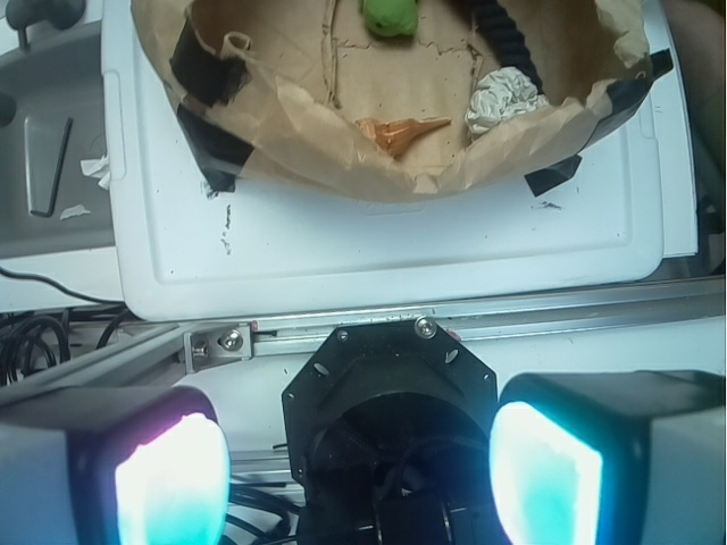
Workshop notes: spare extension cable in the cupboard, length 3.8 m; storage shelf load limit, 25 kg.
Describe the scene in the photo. An open brown paper bag with black tape on it holds a few small items, including something green, something orange and a crumpled white ball. It sits on a white plastic surface behind a metal rail. In the foreground are black gripper parts with two brightly glowing pads, and some dark cables are on the left.
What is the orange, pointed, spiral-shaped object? Seashell
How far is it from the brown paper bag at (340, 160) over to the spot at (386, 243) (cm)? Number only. 13.1
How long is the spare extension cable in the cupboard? The spare extension cable is 3.8 m long.
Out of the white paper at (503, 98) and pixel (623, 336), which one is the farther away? pixel (623, 336)
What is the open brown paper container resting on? It is resting on a white plastic surface that looks like a lid.
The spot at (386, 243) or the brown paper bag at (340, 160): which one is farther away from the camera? spot at (386, 243)
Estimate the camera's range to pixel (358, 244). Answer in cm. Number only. 28.5
